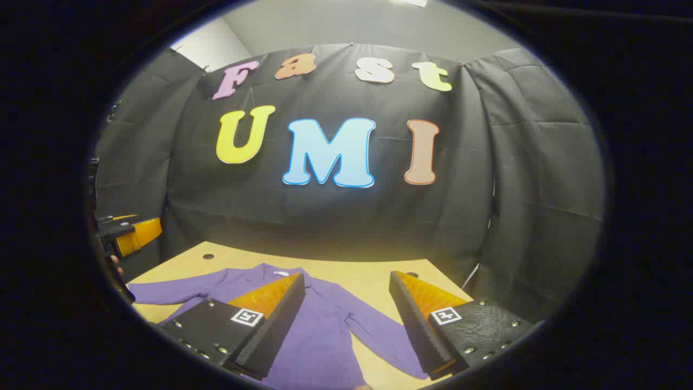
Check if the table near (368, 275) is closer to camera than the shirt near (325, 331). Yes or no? no
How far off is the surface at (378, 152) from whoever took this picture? Roughly 63.9 cm.
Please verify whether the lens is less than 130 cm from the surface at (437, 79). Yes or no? yes
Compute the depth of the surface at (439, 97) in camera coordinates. Depth: 61.8 cm.
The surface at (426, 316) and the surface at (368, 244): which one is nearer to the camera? Pretty sure it's the surface at (426, 316).
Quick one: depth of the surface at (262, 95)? Somewhere near 61.4 cm.
